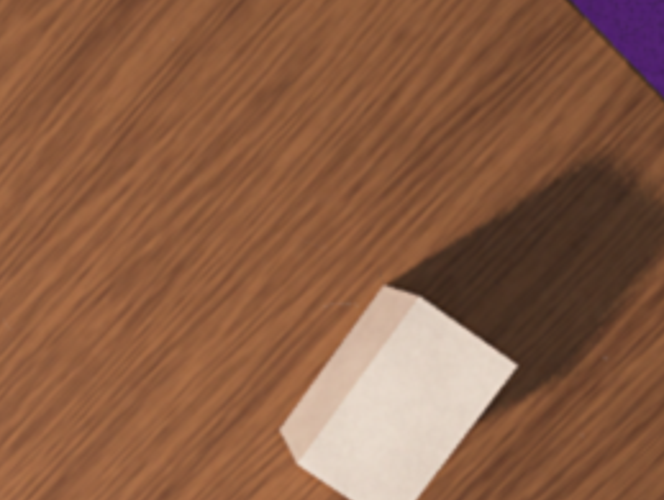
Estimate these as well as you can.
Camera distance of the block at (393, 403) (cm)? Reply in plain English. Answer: In camera coordinates, the block at (393, 403) has a depth of 22.9 centimeters.
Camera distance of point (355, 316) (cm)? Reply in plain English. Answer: In camera coordinates, point (355, 316) has a depth of 26.4 centimeters.
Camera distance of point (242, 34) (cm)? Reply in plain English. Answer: In camera coordinates, point (242, 34) has a depth of 25.6 centimeters.
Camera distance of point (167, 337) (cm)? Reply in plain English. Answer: In camera coordinates, point (167, 337) has a depth of 25.5 centimeters.
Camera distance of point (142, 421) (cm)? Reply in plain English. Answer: In camera coordinates, point (142, 421) has a depth of 25.4 centimeters.
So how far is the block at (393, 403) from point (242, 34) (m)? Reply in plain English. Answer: The actual distance between the block at (393, 403) and point (242, 34) is close to 0.110 meters.
